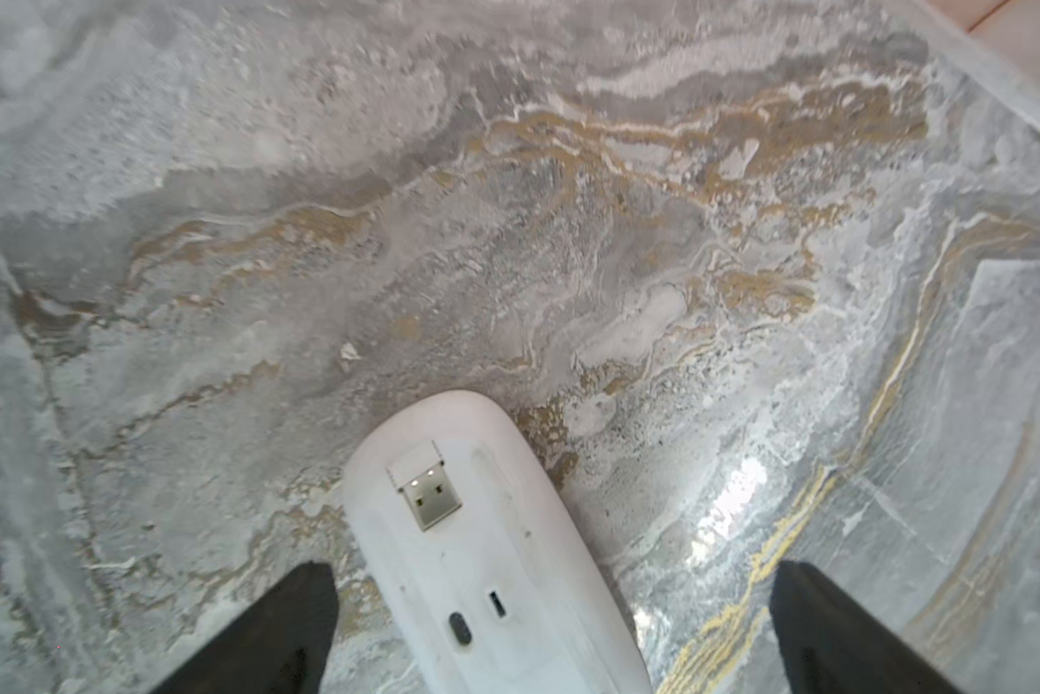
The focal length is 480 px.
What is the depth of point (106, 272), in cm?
16.6
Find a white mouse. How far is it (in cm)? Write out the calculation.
Location: (482, 568)
Edge pixels: (406, 639), (586, 547)
Size in pixels = √((586 - 406)² + (639 - 547)²) = 202 px
Actual size ≈ 5.4 cm
Distance = focal length · actual size / size in pixels = 480 · 5.4 / 202 = 12.8 cm
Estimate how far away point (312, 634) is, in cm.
8.7
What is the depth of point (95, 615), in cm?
15.9
